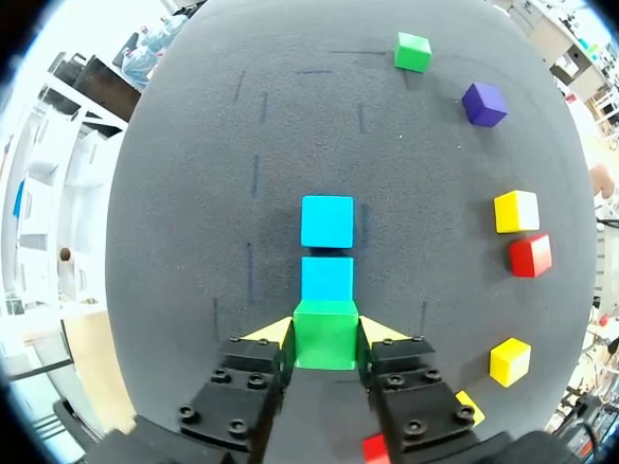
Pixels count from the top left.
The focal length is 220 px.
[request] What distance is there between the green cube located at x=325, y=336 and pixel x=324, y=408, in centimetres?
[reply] About 11.1 centimetres.
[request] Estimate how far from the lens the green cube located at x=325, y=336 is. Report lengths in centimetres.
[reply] 9.7 centimetres, roughly.
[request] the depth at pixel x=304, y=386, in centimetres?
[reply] About 15.0 centimetres.
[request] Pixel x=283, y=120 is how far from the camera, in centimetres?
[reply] Close to 17.2 centimetres.
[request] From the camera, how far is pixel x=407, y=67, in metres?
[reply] 0.158 metres or so.
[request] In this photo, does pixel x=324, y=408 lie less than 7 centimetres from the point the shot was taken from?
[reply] Nope.
